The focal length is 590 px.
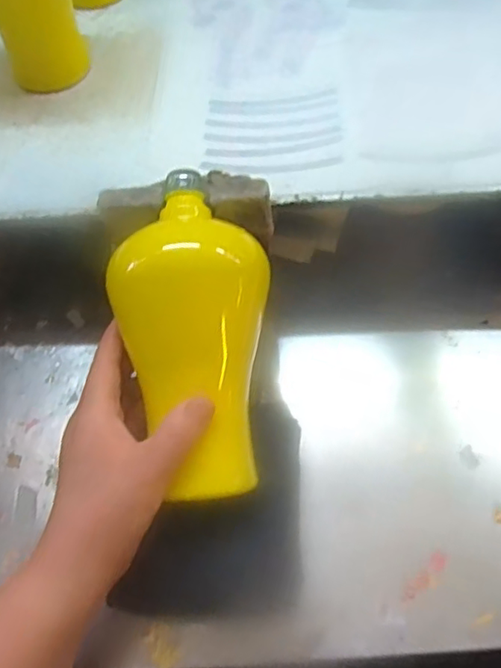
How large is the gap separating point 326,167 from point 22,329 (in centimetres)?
30.8

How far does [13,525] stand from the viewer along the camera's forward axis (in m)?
0.454

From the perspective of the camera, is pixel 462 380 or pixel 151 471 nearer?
pixel 151 471

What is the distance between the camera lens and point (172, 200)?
398mm

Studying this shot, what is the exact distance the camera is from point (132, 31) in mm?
548

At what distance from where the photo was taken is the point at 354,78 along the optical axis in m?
0.495

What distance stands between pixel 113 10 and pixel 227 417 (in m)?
0.446

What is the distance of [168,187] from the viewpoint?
0.400m

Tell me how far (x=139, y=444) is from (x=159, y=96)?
0.306 meters

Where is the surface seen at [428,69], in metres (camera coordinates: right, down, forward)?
(0.156, -0.230, 0.494)

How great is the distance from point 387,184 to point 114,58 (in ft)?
0.934

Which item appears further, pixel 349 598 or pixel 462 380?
pixel 462 380

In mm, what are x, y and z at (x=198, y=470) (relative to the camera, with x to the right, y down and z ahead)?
(-31, 80, 357)

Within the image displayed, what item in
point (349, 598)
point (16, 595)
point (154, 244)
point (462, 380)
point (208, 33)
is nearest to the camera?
point (16, 595)

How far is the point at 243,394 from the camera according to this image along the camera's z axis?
1.265 feet

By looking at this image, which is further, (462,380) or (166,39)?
(462,380)

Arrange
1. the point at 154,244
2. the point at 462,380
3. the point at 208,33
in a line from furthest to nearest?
the point at 462,380 > the point at 208,33 > the point at 154,244

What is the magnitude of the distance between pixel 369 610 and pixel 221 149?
35.2 centimetres

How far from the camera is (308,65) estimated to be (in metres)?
0.507

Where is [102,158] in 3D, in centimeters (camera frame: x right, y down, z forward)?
(-11.8, -14.0, 46.2)

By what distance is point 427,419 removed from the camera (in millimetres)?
899

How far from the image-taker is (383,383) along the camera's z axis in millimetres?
919

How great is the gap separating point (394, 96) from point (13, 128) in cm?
32.4
